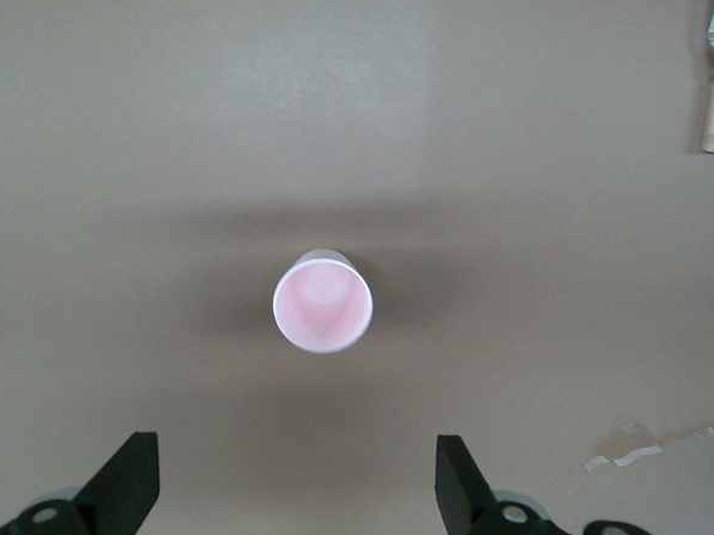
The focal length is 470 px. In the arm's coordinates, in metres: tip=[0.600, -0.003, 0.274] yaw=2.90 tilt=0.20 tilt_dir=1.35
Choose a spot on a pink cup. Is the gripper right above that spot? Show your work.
Pink cup: pixel (323, 305)
Where the gripper would land: (315, 252)
Error right in the picture ≈ 0.006 m
Error up in the picture ≈ -0.055 m
Picture right, in the arm's axes = (cos(yaw), sin(yaw)) = (cos(2.90), sin(2.90)) = (-0.971, 0.239)
Picture up, in the arm's axes = (-sin(yaw), cos(yaw)) = (-0.239, -0.971)
Move = error right * picture right + error up * picture up = 0.006 * (-0.971, 0.239) + (-0.055) * (-0.239, -0.971) = (0.007, 0.055) m
Goal = tip + move = (0.600, -0.003) + (0.007, 0.055) = (0.607, 0.052) m
Length of the move = sqrt(0.007^2 + 0.055^2) = 0.055 m
Lined up (within 0.02 m)? 0.055 >= 0.02, so no
